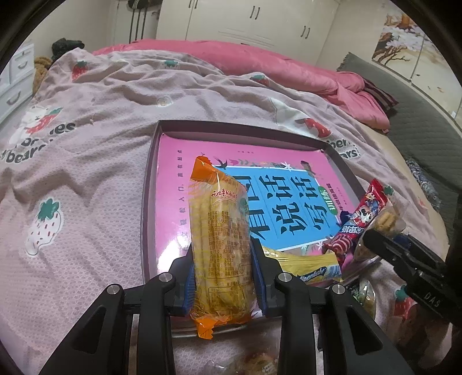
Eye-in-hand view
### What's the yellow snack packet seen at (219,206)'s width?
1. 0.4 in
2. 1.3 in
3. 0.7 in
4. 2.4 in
2

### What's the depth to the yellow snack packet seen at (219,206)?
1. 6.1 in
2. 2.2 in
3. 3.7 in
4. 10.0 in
3

